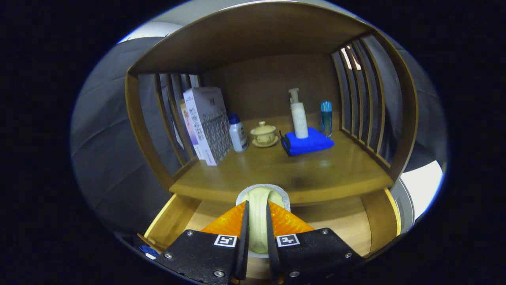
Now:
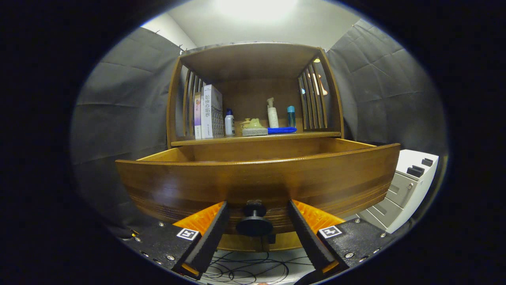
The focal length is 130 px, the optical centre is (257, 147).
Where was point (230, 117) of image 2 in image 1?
[236, 127]
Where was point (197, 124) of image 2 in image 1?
[195, 143]
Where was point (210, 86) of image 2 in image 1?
[192, 92]
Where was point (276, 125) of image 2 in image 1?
[305, 131]
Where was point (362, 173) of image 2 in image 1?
out of view
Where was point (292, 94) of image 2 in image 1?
[325, 78]
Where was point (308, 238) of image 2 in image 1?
on the gripper
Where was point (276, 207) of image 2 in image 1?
out of view
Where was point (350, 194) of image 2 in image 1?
out of view
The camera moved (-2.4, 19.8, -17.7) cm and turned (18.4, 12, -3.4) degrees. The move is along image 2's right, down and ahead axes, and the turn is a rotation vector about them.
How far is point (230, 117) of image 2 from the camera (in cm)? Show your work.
Same point in image 1: (236, 127)
Lens distortion: too large to triangulate
Depth by eye ≈ 52.7 cm
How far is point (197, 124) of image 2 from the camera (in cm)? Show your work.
Same point in image 1: (195, 143)
Lens distortion: too large to triangulate
Depth by eye ≈ 49.9 cm
